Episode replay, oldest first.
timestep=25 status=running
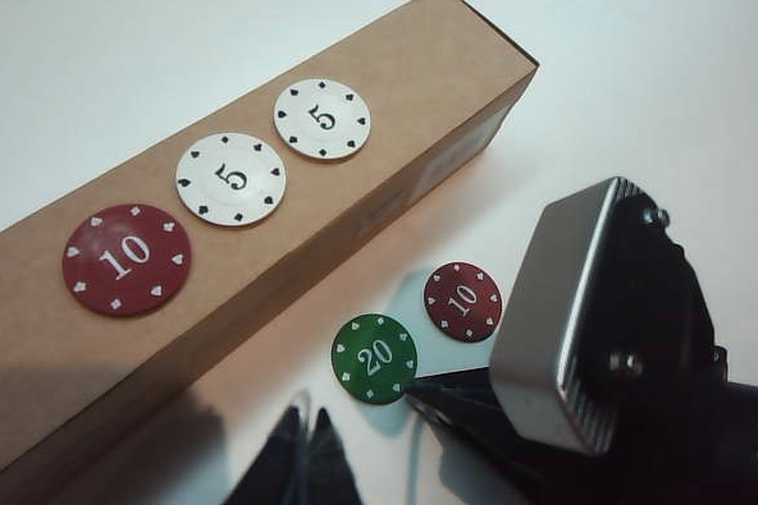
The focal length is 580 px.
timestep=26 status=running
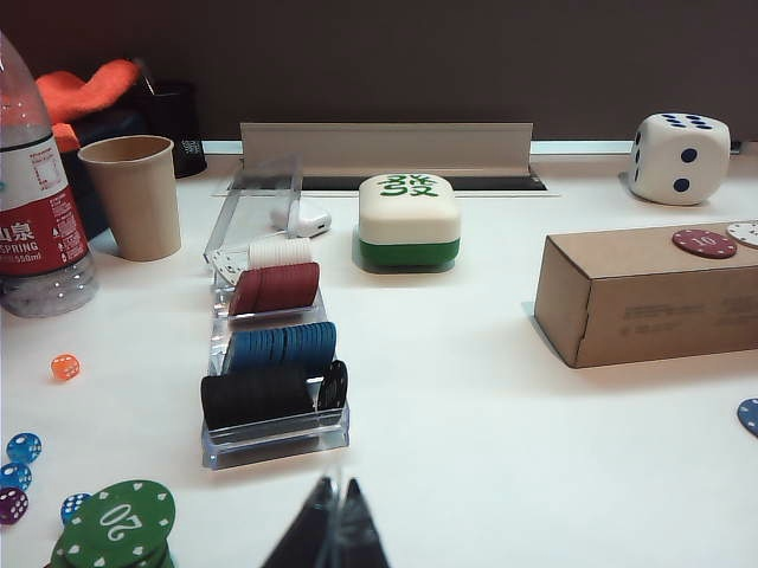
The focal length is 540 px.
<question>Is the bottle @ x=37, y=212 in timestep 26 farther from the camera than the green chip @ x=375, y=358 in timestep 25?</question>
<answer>Yes.</answer>
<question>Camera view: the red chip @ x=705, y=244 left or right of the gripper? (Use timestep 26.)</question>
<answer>Right.</answer>
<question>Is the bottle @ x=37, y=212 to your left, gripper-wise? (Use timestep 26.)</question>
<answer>Yes.</answer>
